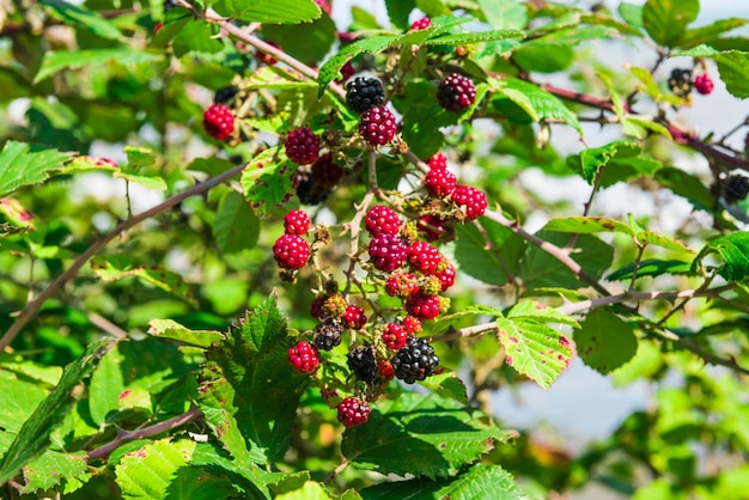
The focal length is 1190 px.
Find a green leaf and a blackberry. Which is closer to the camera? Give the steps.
Green leaf: pixel (420, 437), depth ≈ 54.5 cm
Blackberry: pixel (415, 360), depth ≈ 47.6 cm
Compare the depths: 47.6 < 54.5
Closer to the camera: blackberry
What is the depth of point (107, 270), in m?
0.633
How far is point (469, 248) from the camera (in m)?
0.637
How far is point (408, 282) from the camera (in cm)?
48.4
